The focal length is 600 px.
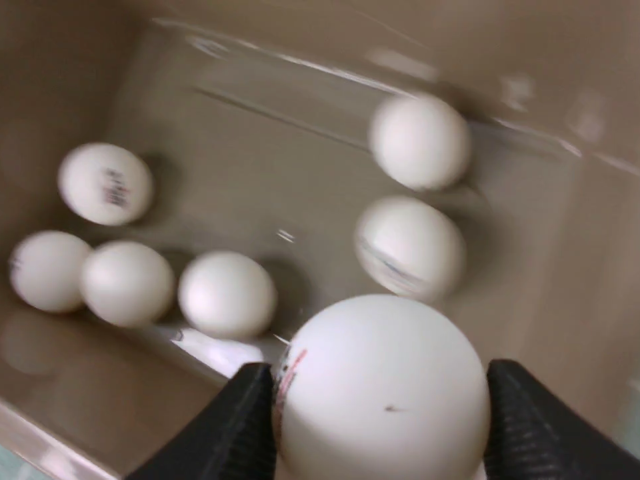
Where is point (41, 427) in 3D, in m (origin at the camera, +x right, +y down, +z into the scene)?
(-0.102, 0.068, 0.228)

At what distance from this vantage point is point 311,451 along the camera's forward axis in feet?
0.32

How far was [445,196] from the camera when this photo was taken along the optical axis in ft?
0.94

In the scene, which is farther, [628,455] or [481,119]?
[481,119]

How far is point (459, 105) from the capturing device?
11.35 inches

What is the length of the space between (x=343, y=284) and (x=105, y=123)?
0.16 m

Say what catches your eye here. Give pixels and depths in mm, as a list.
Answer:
- ninth ball (386, 393): 97 mm

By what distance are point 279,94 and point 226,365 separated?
14.4cm

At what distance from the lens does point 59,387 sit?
255 mm

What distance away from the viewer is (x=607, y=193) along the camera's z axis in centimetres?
23.4

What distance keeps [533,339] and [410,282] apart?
0.204 feet

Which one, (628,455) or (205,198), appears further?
(205,198)

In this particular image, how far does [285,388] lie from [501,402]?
1.47 inches

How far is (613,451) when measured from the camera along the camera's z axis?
7.9 centimetres

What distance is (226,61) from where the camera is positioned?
340 millimetres

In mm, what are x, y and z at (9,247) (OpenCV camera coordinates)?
(-156, 4, 317)

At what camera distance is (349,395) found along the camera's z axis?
0.321 ft
